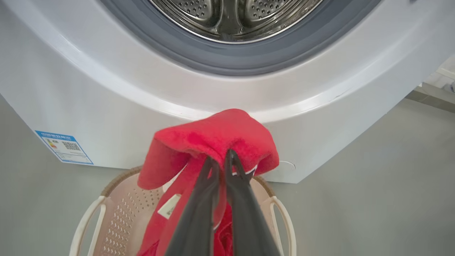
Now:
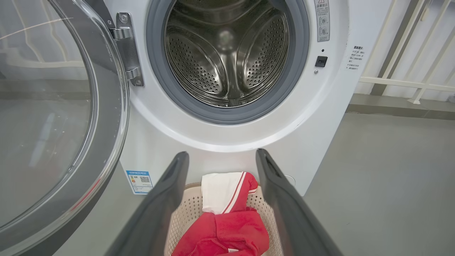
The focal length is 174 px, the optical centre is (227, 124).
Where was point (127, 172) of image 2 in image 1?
[38, 133]
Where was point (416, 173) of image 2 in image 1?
[413, 162]
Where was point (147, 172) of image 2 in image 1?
[72, 137]
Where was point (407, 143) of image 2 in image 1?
[407, 127]
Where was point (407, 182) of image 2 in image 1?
[404, 172]
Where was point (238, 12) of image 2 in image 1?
out of view
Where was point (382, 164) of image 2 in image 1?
[382, 147]
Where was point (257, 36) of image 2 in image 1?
out of view
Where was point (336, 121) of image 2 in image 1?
[397, 98]
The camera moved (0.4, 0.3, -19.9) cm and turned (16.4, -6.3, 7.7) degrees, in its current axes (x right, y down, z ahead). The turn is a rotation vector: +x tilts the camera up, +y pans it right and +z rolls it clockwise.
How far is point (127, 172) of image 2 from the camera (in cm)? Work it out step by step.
Same point in image 1: (38, 133)
Lens distortion: too large to triangulate
Depth by eye ~ 49.5 cm
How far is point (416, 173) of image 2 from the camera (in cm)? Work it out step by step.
Same point in image 1: (413, 162)
Lens distortion: too large to triangulate
Depth by eye ~ 71.1 cm
